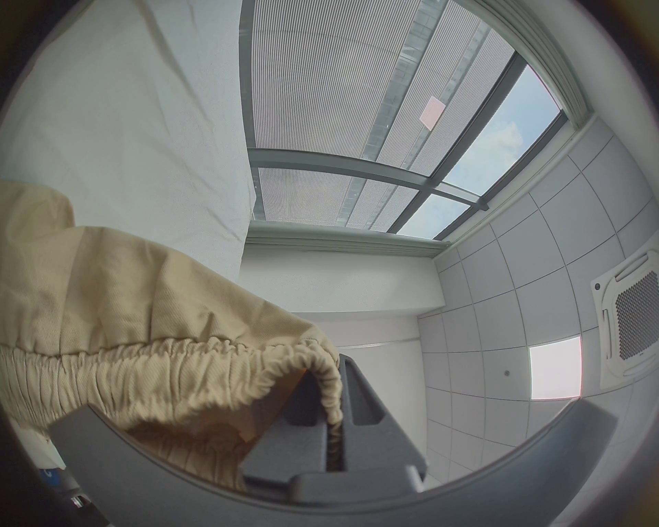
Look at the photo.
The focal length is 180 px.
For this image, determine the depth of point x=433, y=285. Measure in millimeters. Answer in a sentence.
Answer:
Point x=433, y=285 appears at a camera distance of 2441 millimeters.
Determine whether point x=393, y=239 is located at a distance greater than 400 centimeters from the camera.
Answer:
No
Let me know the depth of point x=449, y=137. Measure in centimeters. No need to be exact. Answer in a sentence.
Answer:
The z-distance from the camera to point x=449, y=137 is 107 centimeters.
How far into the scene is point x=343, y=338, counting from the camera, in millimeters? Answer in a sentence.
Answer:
The depth of point x=343, y=338 is 2561 millimeters.
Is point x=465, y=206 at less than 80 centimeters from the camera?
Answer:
No
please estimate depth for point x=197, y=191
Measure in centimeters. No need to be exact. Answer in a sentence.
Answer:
In camera coordinates, point x=197, y=191 has a depth of 53 centimeters.
